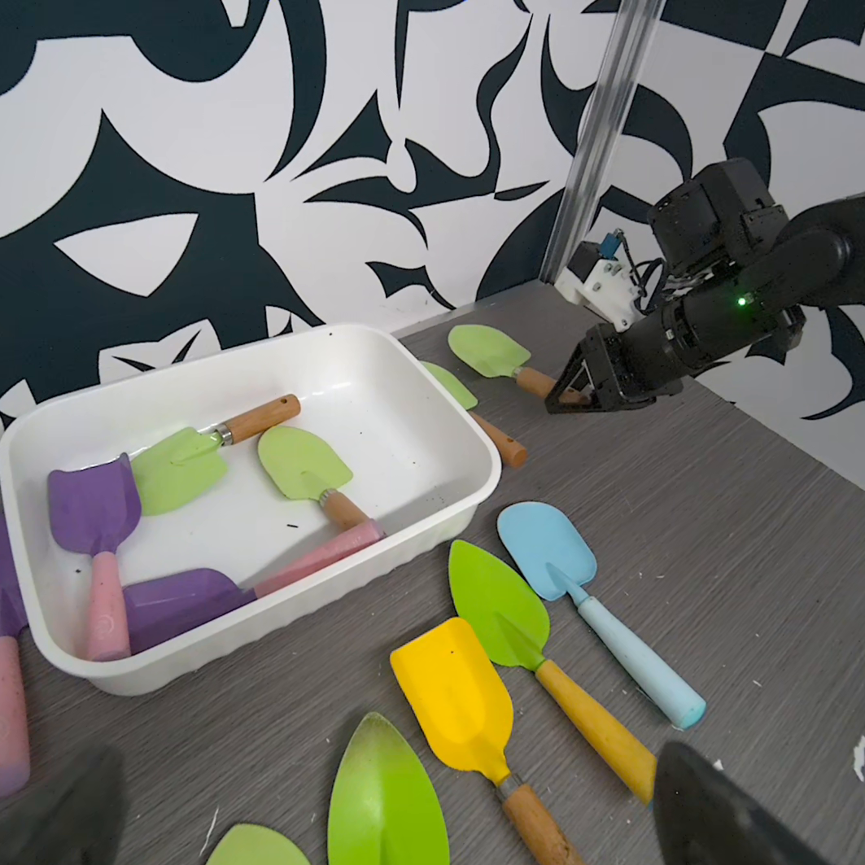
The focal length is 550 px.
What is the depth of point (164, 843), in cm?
31.7
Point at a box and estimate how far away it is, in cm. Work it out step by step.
Pixel: (434, 535)
Opposite edges: (18, 586), (435, 383)
Size in the image = sqrt((435 - 18)^2 + (586 - 383)^2) = 464 px
True size: about 35.8 cm
Distance = focal length * true size / size in the image = 550 * 35.8 / 464 = 42.4 cm
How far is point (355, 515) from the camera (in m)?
0.453
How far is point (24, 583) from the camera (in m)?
0.342
